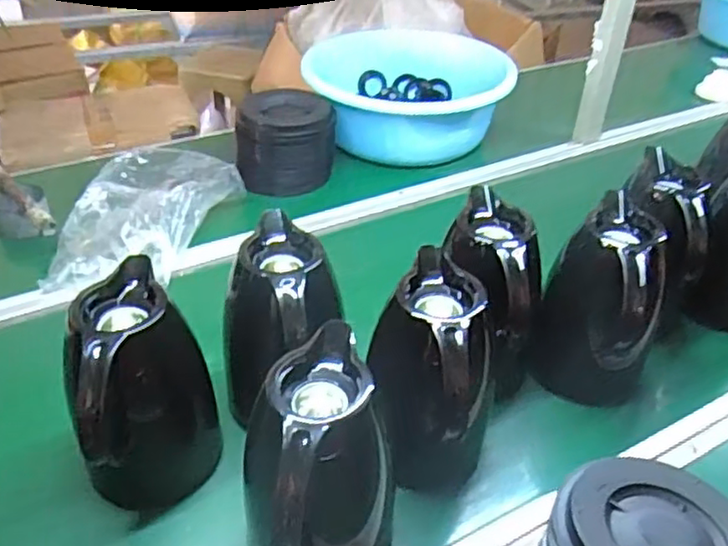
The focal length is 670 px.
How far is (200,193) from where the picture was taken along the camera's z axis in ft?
3.065

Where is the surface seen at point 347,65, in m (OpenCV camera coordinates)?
(-0.033, -0.421, 1.360)

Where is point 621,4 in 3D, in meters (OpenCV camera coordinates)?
(0.430, -0.448, 1.117)

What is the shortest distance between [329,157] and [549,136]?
0.488m

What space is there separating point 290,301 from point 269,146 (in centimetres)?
55.3

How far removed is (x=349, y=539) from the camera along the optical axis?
543 mm

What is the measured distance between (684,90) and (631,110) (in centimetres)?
14.7

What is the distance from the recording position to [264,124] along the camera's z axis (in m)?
1.053

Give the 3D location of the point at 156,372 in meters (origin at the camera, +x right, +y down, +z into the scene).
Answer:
(-0.182, 0.087, 0.586)

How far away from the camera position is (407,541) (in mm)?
689

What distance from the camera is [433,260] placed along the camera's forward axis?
0.624 metres

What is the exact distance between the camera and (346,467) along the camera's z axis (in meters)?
0.510

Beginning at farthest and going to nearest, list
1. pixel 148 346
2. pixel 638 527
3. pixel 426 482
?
pixel 426 482 > pixel 148 346 > pixel 638 527

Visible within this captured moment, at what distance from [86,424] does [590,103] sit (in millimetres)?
1044

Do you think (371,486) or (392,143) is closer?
(371,486)

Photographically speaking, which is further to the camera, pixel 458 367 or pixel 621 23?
pixel 621 23

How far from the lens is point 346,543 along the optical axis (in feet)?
1.786

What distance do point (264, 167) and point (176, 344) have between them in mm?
540

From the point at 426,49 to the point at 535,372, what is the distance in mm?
786

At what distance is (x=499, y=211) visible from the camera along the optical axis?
716 mm

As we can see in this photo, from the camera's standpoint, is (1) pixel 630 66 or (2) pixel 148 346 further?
(1) pixel 630 66

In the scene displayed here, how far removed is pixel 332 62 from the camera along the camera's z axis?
1357 mm

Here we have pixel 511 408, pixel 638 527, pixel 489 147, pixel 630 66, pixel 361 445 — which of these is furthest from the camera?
pixel 630 66
